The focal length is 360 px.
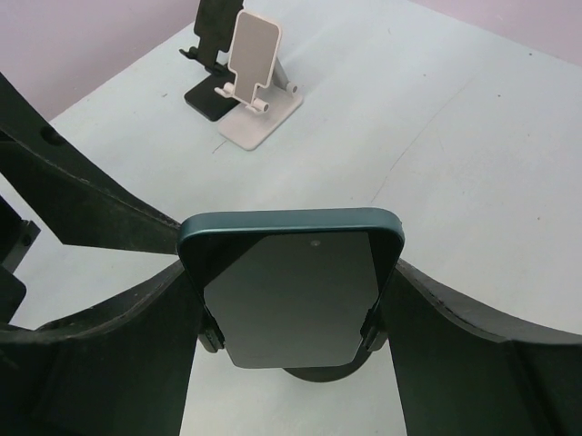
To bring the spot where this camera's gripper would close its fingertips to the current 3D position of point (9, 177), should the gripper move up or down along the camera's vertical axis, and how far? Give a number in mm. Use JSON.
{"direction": "up", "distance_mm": 35}

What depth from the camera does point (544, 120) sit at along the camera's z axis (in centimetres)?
41.8

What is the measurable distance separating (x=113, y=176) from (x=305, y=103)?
27.0cm

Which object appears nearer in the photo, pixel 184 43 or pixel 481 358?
pixel 481 358

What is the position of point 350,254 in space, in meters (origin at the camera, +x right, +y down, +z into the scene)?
(0.018, 0.011, 0.115)

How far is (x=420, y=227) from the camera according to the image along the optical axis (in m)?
0.37

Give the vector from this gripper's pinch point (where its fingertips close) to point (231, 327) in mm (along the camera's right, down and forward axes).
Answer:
(-27, 30, 7)

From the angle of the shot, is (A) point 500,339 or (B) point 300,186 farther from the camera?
(B) point 300,186

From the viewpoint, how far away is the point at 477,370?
0.226 feet

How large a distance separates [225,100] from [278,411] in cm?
38.6

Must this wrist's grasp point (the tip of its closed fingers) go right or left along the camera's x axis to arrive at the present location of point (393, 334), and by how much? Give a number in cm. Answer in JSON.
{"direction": "right", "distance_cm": 3.7}

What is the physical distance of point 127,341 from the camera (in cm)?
7.8

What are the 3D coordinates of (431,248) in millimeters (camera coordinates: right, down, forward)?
(139, 28, 361)

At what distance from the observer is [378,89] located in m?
0.47

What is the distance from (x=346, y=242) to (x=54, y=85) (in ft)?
2.07

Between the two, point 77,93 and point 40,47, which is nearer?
point 40,47

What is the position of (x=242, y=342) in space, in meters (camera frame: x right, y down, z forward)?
(-0.025, 0.059, 0.171)

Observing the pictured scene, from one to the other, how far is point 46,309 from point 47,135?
1.032ft

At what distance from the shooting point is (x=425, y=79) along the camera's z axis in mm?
472

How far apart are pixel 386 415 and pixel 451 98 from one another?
14.80 inches

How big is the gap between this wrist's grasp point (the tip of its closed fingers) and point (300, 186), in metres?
0.27

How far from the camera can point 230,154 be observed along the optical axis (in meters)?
0.45

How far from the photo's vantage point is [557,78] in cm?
44.5

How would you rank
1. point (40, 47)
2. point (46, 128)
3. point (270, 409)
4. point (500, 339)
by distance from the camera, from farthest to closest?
point (40, 47) → point (270, 409) → point (46, 128) → point (500, 339)

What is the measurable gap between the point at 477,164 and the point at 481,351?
0.39 metres

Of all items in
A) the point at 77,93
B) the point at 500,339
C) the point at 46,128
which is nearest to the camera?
the point at 500,339

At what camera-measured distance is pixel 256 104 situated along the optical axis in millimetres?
417
